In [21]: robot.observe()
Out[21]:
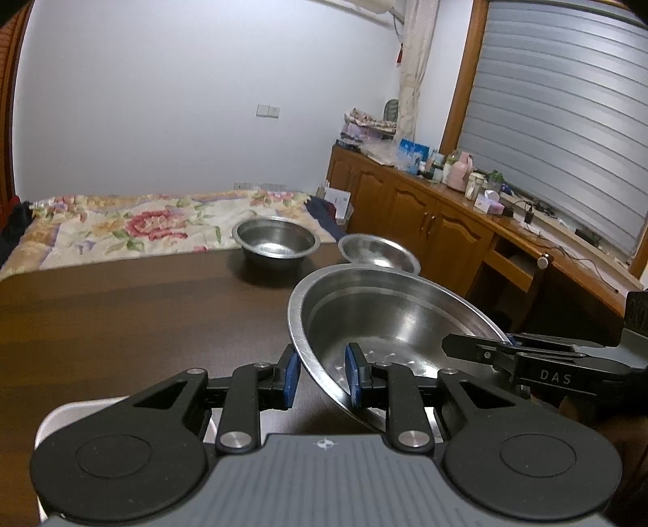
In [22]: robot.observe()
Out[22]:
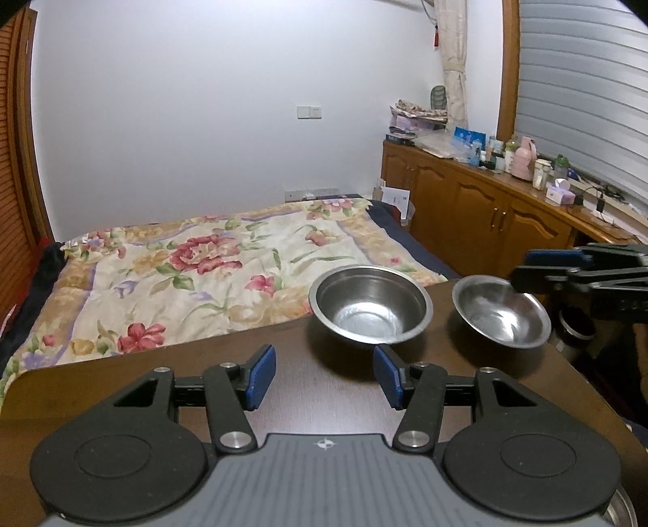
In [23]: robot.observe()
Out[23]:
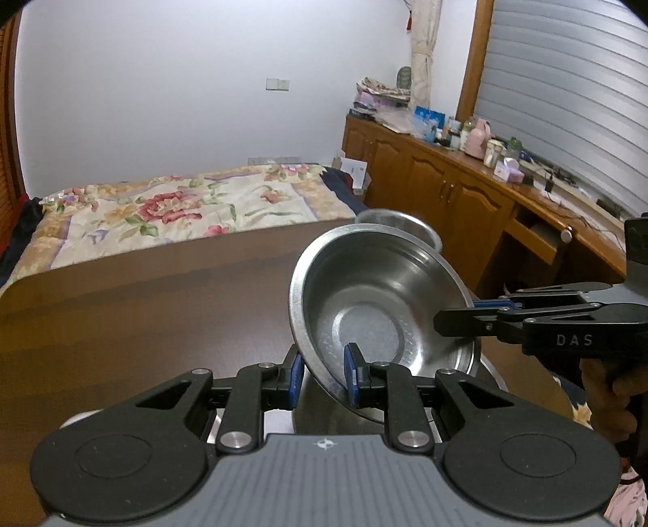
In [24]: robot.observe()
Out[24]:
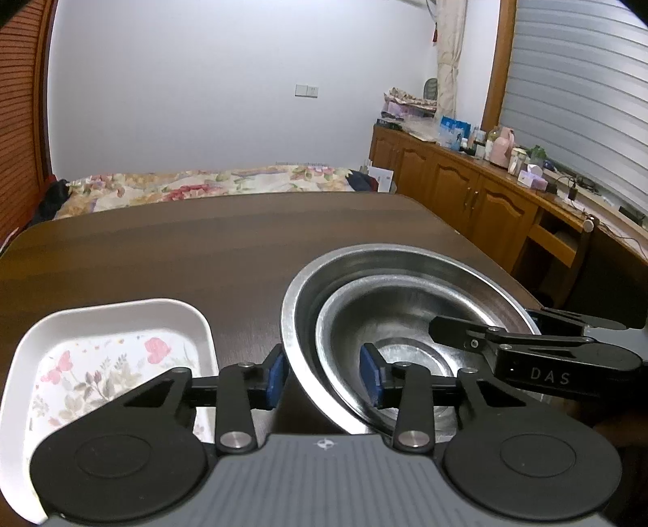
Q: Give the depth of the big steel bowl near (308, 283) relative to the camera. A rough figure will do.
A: 18 cm
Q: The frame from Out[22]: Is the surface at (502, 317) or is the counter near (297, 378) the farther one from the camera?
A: the surface at (502, 317)
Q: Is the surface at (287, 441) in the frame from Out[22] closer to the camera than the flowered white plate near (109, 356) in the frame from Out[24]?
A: yes
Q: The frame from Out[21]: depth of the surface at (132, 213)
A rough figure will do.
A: 106 cm
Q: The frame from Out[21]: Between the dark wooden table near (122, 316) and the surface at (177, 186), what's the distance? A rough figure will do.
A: 194 cm
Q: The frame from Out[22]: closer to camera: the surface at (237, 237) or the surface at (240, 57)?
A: the surface at (237, 237)
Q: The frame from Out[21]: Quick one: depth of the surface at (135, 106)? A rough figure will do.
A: 141 cm
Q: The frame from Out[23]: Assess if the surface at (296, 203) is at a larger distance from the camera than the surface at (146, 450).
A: yes
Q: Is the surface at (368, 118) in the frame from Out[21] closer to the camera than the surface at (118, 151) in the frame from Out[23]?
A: no
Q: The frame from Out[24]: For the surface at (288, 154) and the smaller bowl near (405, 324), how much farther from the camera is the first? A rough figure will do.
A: 188 cm
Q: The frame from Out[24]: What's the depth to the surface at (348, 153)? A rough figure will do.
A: 226 cm
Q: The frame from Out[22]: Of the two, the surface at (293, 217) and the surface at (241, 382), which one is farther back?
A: the surface at (293, 217)
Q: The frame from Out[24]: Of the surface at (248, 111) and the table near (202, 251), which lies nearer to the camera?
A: the table near (202, 251)
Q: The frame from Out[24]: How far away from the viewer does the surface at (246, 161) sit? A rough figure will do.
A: 202 cm
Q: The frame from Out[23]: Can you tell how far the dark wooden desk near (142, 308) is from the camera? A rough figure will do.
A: 29 cm
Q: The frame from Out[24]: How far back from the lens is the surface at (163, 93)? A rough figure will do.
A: 149 cm
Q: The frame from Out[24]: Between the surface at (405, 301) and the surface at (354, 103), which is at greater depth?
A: the surface at (354, 103)
